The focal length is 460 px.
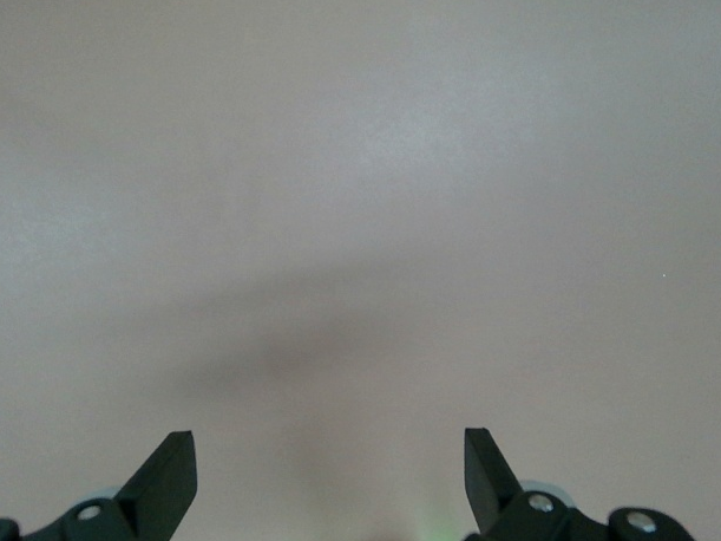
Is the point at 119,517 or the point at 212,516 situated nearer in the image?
the point at 119,517

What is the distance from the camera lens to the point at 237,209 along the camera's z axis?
0.629m

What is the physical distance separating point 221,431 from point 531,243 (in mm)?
525

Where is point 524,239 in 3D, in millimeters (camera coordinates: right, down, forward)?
(225, -43, 626)

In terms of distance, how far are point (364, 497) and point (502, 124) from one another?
575 millimetres

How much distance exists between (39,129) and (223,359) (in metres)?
0.403

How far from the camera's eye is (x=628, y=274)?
629 millimetres

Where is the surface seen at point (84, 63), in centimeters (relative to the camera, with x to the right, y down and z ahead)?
(-36.8, -27.6, 60.3)

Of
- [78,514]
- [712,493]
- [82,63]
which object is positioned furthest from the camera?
[712,493]

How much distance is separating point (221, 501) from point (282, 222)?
17.24 inches

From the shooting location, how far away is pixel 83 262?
2.109 ft

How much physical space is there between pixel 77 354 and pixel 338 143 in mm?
486

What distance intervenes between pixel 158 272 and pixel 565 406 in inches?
24.25

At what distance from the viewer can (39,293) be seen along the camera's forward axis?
2.134 ft

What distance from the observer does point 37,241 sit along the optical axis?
2.099 feet

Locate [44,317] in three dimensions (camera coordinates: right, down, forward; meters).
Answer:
(-0.458, 0.067, 0.655)

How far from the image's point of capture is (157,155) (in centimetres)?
61.9

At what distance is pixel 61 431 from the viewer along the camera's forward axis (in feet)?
2.230

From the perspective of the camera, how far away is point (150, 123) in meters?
0.613

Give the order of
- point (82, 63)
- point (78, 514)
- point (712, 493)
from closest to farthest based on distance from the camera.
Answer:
point (78, 514)
point (82, 63)
point (712, 493)

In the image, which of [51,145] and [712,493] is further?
[712,493]

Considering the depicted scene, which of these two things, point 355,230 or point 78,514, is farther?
point 355,230

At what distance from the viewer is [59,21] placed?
59.6cm
